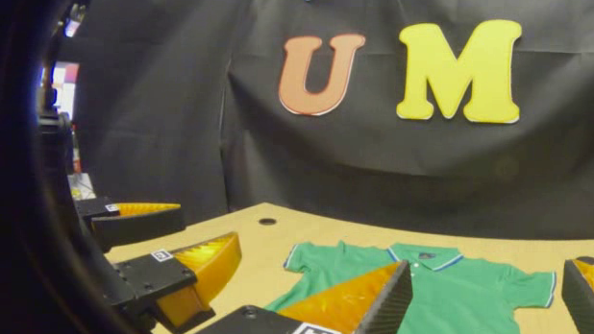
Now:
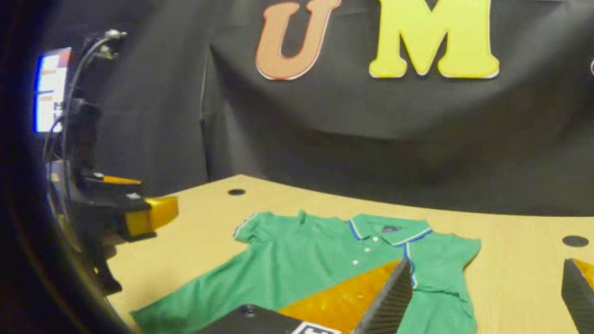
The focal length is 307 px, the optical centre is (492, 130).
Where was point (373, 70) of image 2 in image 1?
[400, 111]
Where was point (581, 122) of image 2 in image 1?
[589, 160]
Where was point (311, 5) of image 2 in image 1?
[335, 42]
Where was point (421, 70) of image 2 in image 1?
[447, 114]
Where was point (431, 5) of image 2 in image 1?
[456, 53]
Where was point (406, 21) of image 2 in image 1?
[432, 67]
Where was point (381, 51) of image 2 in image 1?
[408, 94]
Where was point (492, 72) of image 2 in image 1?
[513, 118]
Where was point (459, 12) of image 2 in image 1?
[483, 62]
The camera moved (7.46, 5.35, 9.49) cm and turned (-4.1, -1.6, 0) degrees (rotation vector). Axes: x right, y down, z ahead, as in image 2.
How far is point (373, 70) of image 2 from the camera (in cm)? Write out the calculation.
Same point in image 1: (400, 111)
Lens distortion: too large to triangulate
Estimated depth ≈ 72.9 cm
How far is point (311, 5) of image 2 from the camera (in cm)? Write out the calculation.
Same point in image 1: (335, 42)
Lens distortion: too large to triangulate
Estimated depth ≈ 74.7 cm
